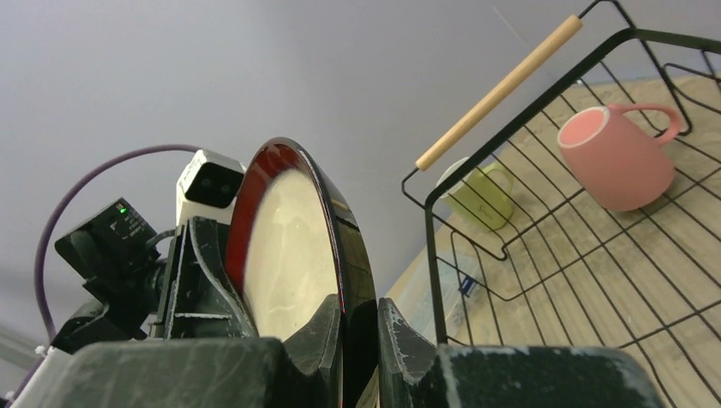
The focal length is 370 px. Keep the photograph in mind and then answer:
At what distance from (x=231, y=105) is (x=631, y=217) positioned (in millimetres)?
632

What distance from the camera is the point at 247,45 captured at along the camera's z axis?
655 millimetres

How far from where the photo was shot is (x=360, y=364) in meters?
0.110

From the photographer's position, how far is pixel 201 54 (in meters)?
0.646

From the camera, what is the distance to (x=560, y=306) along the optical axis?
1.412 ft

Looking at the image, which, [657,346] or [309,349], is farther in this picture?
[657,346]

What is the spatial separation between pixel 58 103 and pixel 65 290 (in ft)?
1.123

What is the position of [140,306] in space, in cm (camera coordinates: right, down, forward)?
(-21.7, 10.1, 36.5)

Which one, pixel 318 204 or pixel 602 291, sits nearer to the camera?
pixel 318 204

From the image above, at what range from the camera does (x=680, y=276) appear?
1.136 feet

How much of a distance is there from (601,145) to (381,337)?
0.380 metres

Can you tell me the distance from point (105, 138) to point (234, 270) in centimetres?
54.0

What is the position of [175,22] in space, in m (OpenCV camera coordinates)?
(-0.311, -0.304, 0.629)

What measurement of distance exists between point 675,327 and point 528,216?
0.847 ft

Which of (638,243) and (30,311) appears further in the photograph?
(30,311)

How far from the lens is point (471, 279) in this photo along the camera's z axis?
0.528 metres

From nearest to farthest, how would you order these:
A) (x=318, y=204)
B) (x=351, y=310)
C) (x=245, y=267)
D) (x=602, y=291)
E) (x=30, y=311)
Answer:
(x=351, y=310), (x=318, y=204), (x=245, y=267), (x=602, y=291), (x=30, y=311)

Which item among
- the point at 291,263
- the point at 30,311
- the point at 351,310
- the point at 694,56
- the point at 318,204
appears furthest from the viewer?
the point at 30,311

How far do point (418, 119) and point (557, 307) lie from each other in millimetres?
434

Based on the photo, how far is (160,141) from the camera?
0.668 m

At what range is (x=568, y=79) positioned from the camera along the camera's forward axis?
43.1 cm

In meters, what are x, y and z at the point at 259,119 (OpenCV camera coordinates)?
(-0.185, -0.154, 0.686)

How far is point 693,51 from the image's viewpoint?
1.570 ft
